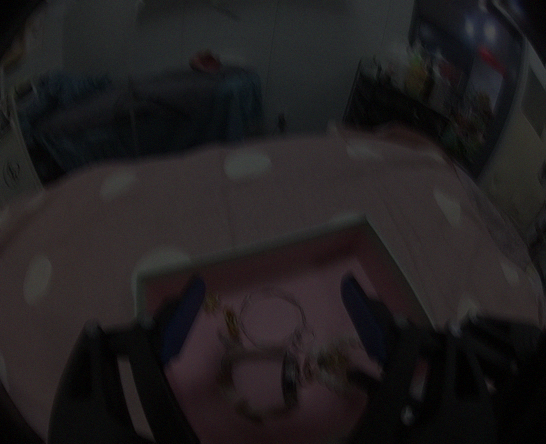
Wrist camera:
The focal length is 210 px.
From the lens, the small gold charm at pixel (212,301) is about 165 millimetres away.
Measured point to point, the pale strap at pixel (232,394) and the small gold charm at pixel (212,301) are 81 millimetres apart.
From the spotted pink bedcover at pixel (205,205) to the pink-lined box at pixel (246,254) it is 111 millimetres.
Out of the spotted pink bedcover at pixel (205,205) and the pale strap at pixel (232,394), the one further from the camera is the spotted pink bedcover.
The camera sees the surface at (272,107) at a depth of 1162 millimetres.
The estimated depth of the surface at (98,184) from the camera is 243 millimetres.
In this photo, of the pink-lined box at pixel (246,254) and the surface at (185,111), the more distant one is the surface at (185,111).
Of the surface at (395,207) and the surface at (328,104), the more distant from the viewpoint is the surface at (328,104).
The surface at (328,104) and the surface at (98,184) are 1207 millimetres apart.
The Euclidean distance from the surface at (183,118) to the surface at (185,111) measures 27 millimetres.
